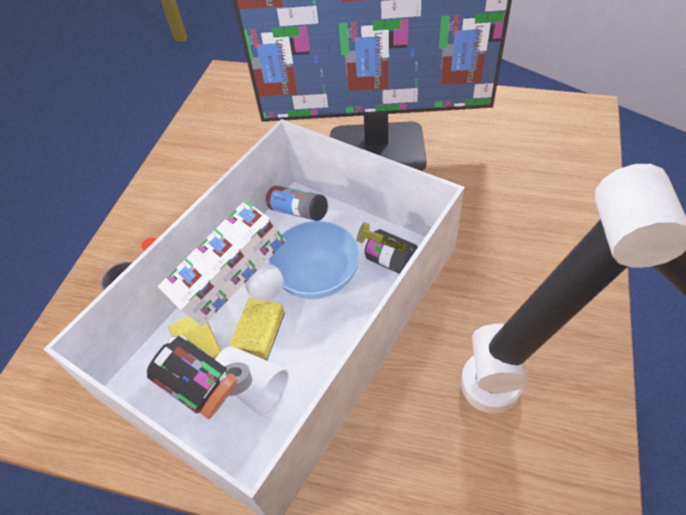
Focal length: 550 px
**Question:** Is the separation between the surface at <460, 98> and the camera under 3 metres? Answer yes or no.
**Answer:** yes

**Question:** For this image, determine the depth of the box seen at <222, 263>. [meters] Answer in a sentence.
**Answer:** It's about 0.879 metres away.

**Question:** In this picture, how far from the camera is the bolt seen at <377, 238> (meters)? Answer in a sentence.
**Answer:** I'd say 0.993 metres.

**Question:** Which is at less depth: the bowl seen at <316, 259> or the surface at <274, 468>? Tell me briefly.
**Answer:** Closer: the surface at <274, 468>

